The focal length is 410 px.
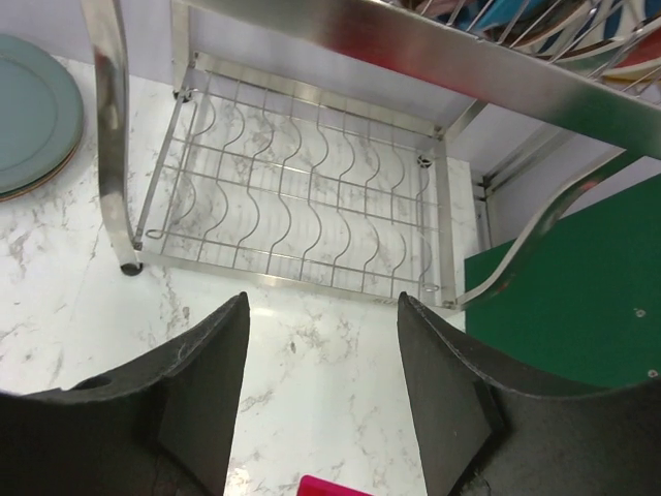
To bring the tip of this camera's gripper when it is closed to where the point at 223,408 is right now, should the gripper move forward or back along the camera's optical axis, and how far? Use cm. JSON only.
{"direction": "back", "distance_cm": 3.8}

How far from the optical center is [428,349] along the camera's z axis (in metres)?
0.104

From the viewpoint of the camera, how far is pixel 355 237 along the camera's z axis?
563 mm

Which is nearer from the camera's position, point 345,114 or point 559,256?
point 559,256

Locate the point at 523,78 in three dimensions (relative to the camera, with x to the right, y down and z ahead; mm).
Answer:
(102, -90, 210)

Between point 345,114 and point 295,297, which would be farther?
point 345,114

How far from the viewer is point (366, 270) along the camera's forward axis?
549 millimetres

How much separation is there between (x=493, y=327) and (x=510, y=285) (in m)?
0.057

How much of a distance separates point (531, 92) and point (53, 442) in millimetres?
248

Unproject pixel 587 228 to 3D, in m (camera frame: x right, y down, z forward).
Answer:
(0.277, -0.021, 0.429)

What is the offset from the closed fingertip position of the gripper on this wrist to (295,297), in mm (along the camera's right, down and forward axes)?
(-39, 39, 354)

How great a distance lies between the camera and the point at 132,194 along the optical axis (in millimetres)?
490

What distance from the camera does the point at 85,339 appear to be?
1.362 ft

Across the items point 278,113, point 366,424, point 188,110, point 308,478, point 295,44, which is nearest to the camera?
point 308,478

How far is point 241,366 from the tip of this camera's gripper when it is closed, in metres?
0.036

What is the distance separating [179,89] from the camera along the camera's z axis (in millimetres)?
546

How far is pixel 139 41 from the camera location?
507 millimetres

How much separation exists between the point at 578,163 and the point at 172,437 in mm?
636

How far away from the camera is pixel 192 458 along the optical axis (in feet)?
0.280

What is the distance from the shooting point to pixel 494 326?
0.514 metres

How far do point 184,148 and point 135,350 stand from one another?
0.266 meters

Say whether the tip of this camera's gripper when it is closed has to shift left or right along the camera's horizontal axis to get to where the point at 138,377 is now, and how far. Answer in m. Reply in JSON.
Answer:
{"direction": "left", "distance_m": 0.034}

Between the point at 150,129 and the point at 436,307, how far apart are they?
45.2 cm

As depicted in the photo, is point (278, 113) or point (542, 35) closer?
point (542, 35)

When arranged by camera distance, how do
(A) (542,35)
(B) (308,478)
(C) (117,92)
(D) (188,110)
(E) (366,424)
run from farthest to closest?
(D) (188,110) > (E) (366,424) > (B) (308,478) > (C) (117,92) > (A) (542,35)

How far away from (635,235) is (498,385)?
41.0 cm

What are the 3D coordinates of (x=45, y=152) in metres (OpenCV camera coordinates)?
(-0.315, -0.108, 0.446)
